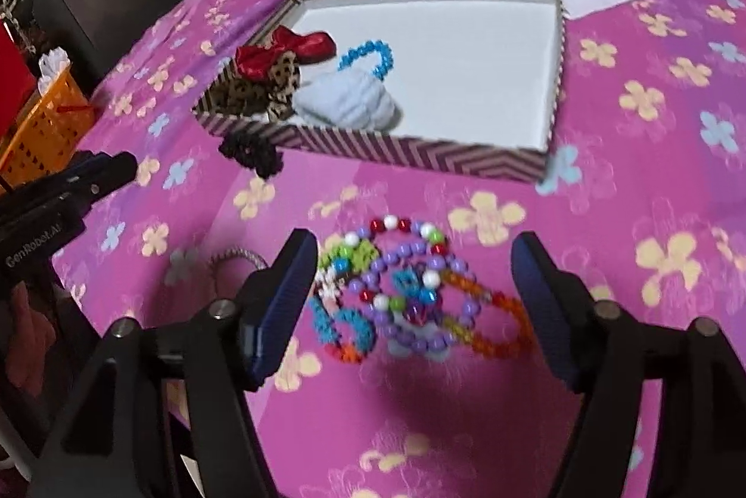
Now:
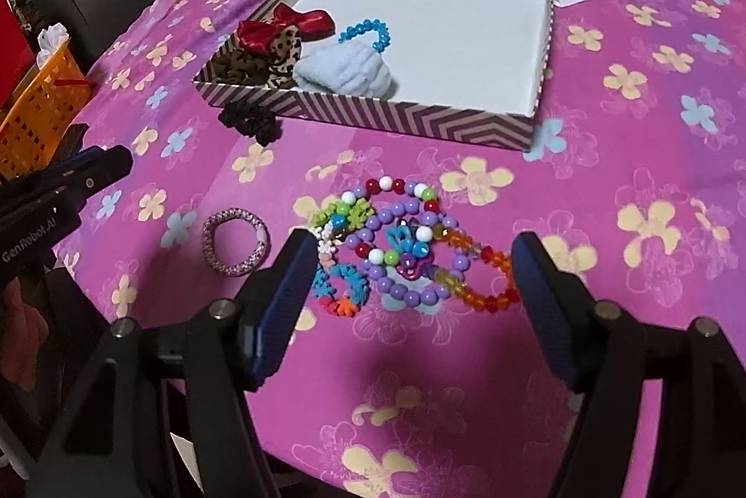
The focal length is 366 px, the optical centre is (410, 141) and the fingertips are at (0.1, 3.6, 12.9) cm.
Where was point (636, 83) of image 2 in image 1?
[653, 101]
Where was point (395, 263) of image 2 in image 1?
[402, 309]
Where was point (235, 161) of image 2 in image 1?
[236, 195]
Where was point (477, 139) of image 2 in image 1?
[487, 173]
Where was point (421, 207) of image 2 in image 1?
[428, 249]
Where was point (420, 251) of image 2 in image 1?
[428, 297]
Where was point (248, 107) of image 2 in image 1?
[248, 138]
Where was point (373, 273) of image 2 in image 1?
[379, 319]
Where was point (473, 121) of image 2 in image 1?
[482, 156]
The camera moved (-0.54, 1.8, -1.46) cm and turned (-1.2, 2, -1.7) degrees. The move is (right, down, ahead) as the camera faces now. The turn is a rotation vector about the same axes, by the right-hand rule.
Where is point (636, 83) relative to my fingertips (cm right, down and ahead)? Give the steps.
Same point in image 1: (653, 101)
Lens distortion: too large to triangulate
Estimated depth ≈ 26.1 cm
Right of the camera ≈ 19.0 cm
Down from the camera ≈ -4.9 cm
Offset = (right, down, depth) − fingertips = (19.0, -4.9, 26.1) − (0.1, 3.6, 12.9) = (18.9, -8.5, 13.2) cm
Is that point where the fingertips would close? no
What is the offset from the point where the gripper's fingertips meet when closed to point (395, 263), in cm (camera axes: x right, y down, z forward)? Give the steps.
Same point in image 1: (402, 309)
Lens distortion: too large to triangulate
Estimated depth ≈ 20.1 cm
Right of the camera ≈ -0.8 cm
Down from the camera ≈ 6.9 cm
Offset = (right, down, depth) − fingertips = (-0.8, 6.9, 20.1) − (0.1, 3.6, 12.9) = (-0.9, 3.3, 7.2) cm
Is that point where the fingertips would close? no
